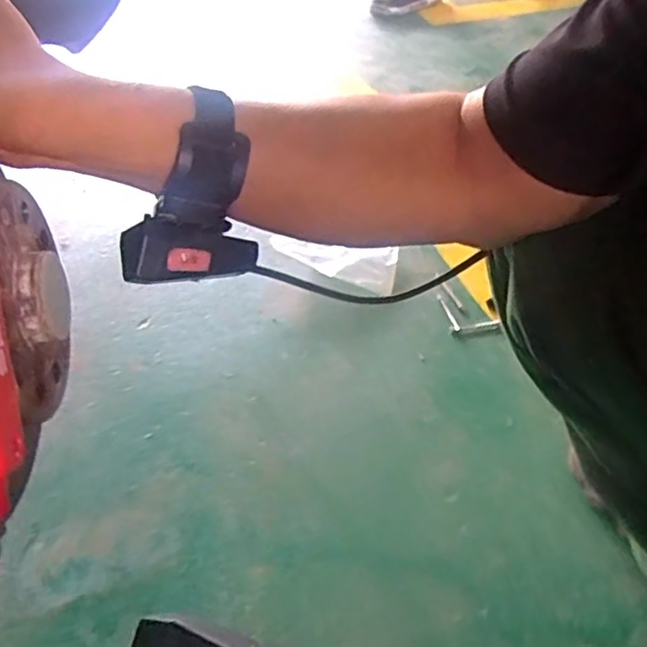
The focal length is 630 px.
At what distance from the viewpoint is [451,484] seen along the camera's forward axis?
663 millimetres

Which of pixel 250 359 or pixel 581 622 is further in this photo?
pixel 250 359

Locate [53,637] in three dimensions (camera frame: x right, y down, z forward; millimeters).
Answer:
(-232, 266, 555)

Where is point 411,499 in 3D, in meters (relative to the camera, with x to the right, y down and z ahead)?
(0.084, 0.170, 0.646)

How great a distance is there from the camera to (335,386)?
0.732m

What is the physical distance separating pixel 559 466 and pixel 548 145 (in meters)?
0.458

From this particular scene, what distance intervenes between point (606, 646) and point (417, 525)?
17.0cm

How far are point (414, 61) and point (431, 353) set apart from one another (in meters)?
0.918

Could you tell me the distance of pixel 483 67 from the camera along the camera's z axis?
1437 mm

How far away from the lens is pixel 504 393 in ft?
2.424

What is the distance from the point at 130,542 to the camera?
617 millimetres

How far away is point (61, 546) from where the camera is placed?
609mm

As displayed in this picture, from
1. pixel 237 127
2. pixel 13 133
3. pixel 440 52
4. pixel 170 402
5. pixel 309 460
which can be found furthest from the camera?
pixel 440 52

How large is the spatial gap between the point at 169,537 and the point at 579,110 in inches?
20.46

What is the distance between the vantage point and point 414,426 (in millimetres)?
714

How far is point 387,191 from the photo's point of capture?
335 mm

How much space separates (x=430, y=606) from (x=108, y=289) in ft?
1.875

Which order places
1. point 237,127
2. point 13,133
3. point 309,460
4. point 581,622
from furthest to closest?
point 309,460
point 581,622
point 237,127
point 13,133

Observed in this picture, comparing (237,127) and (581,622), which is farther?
(581,622)

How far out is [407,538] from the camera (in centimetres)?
61.5

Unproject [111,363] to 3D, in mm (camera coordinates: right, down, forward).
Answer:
(-261, 49, 766)

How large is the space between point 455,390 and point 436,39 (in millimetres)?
1069

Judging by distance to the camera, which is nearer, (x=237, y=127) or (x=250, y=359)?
(x=237, y=127)
